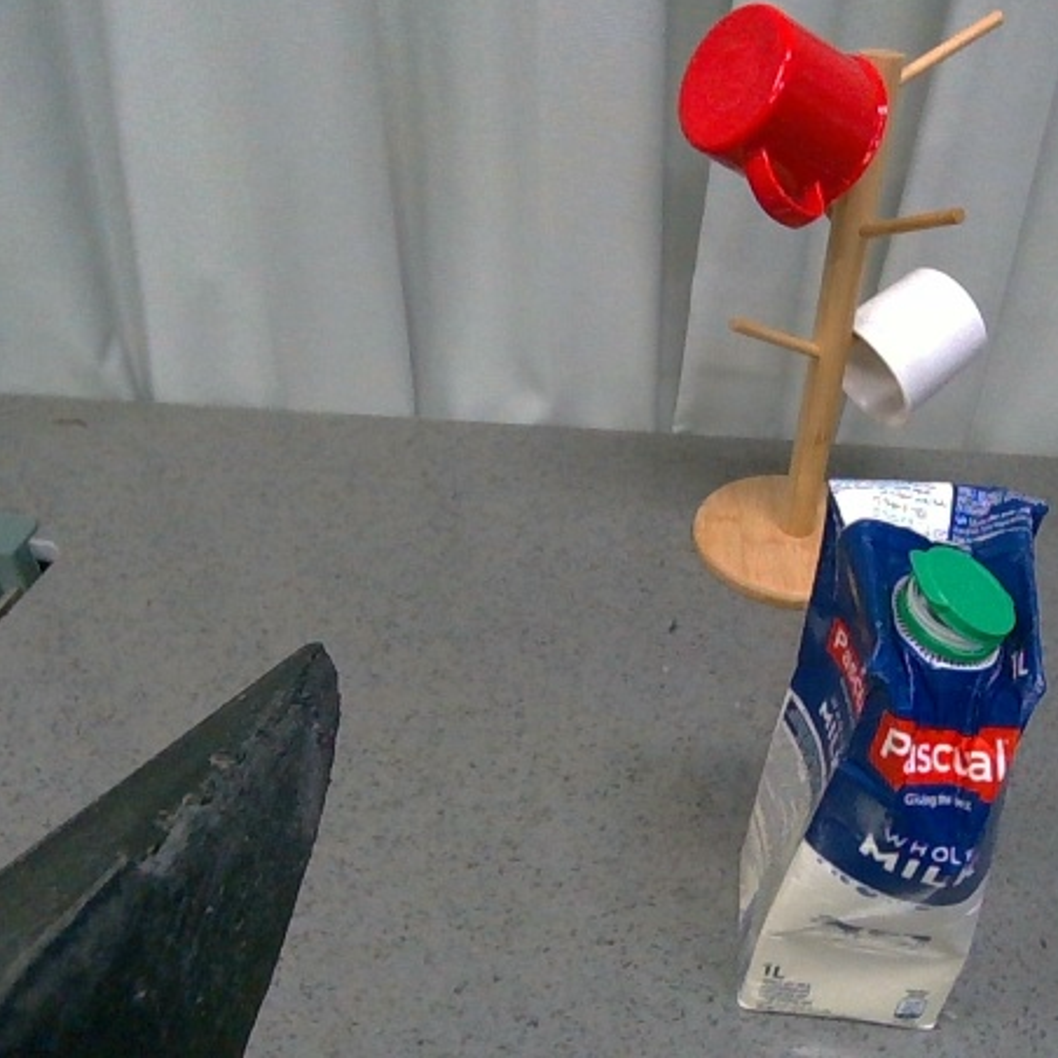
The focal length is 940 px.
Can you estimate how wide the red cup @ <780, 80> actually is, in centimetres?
The breadth of the red cup @ <780, 80> is about 9.3 cm.
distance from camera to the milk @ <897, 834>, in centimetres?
The milk @ <897, 834> lies at roughly 25.4 cm from the camera.
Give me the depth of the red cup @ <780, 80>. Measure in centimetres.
Looking through the camera, the red cup @ <780, 80> is about 38.1 cm away.
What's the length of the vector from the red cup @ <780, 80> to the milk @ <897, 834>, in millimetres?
Taking depth into account, the red cup @ <780, 80> and the milk @ <897, 834> are 294 mm apart.
